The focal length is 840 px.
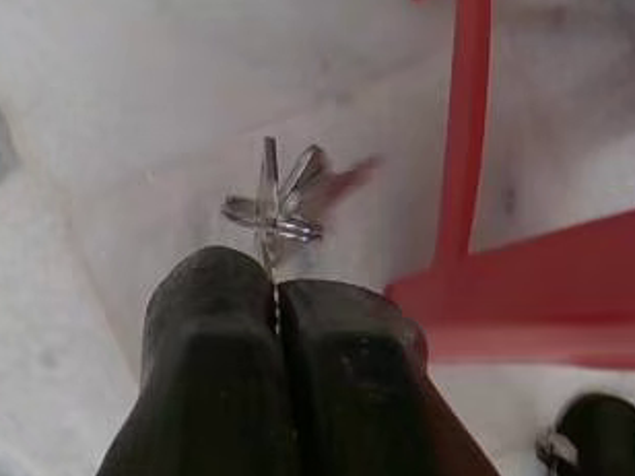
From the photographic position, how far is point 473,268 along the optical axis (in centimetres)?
50.9

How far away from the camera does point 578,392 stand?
66.9cm

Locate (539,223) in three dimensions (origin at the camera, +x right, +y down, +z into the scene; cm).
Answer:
(16.8, -1.1, 67.3)

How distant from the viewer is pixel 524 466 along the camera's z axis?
659 millimetres

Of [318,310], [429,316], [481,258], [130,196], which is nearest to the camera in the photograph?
[318,310]

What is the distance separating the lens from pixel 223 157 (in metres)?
0.641

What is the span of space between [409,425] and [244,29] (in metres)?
0.613

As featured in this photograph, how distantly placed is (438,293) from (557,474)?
7.83 inches

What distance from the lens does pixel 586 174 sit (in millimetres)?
681

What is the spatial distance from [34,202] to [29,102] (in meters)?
0.078

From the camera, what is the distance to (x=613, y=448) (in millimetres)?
642

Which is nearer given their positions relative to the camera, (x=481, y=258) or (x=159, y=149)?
(x=481, y=258)

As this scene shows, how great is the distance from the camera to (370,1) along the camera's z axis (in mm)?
665

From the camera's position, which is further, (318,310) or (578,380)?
(578,380)

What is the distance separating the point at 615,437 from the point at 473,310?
21.9 cm

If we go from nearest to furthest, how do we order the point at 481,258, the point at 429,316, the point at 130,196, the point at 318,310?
the point at 318,310 → the point at 481,258 → the point at 429,316 → the point at 130,196

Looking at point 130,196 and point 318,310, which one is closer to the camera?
point 318,310

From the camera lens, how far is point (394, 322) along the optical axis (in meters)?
0.081

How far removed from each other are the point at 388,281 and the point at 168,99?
21.9cm

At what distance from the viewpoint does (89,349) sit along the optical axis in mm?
616

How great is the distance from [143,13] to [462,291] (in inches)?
12.86

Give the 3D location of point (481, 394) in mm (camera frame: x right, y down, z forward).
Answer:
(122, 120, 656)

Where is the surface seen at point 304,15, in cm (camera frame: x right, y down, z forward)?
(-1.2, -17.2, 65.7)
